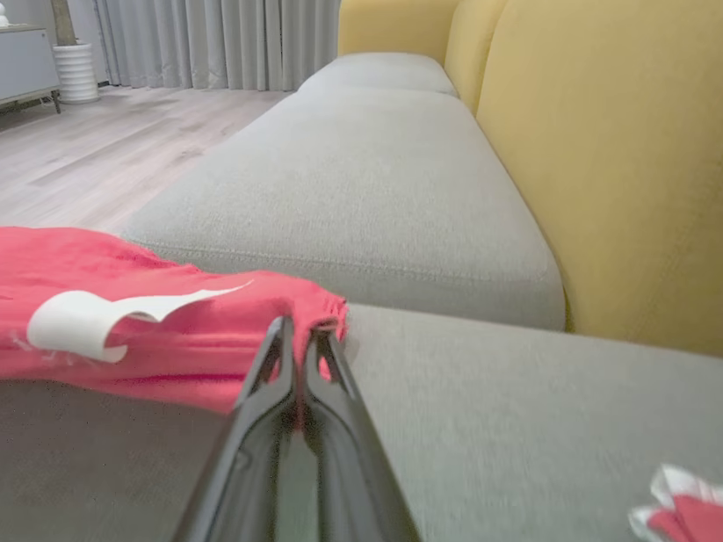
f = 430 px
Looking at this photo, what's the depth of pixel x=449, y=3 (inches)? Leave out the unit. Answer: 91.1
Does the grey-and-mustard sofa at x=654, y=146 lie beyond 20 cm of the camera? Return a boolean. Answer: True
